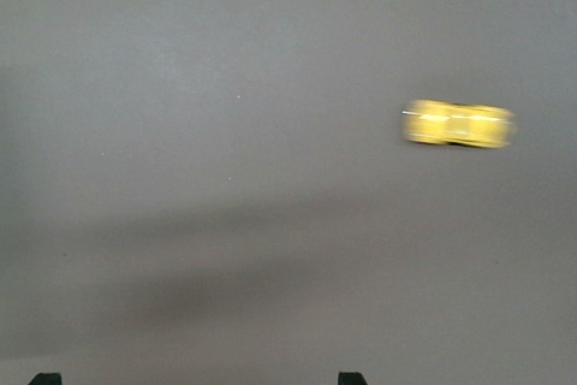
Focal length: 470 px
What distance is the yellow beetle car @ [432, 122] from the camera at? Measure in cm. 52.9
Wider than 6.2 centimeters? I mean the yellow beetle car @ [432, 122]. No
